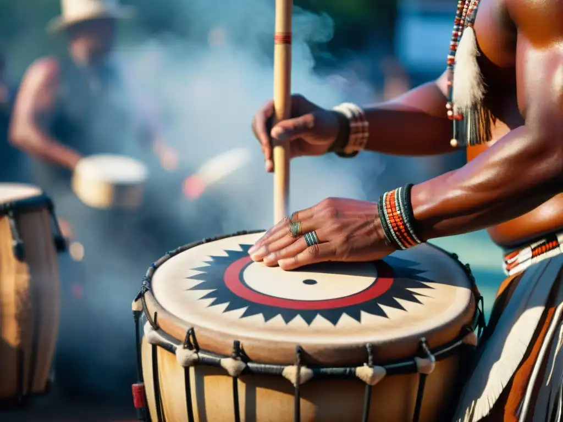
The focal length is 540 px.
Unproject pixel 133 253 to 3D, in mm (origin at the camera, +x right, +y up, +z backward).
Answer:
(-1126, -321, -4156)

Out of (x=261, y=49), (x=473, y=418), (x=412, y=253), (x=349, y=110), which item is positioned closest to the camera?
(x=473, y=418)

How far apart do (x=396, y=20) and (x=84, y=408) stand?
4.48 m

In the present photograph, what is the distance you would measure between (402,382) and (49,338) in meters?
2.22

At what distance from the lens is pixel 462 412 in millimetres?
1278

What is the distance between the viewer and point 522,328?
1310mm

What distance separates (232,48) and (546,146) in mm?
4400

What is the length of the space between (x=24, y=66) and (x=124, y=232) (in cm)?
151

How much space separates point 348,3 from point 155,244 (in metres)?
3.03

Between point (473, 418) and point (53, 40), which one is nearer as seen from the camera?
point (473, 418)

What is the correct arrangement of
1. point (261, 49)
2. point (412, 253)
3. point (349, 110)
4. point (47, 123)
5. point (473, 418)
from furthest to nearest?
point (261, 49) > point (47, 123) > point (349, 110) > point (412, 253) > point (473, 418)

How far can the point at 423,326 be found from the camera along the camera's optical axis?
3.82 feet

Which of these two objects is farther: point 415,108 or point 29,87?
point 29,87

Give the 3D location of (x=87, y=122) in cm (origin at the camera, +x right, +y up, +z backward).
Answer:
(-150, 69, -423)

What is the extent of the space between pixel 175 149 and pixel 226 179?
0.53 meters

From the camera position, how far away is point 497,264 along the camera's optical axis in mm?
4754

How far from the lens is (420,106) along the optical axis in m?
1.98

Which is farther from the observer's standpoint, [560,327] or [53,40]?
[53,40]

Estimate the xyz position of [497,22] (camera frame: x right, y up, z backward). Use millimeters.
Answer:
(544, 476, -1373)

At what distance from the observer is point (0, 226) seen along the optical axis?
7.94 feet

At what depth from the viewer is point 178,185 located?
15.7 feet

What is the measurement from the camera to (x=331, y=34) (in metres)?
5.33

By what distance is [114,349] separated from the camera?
3.32 metres
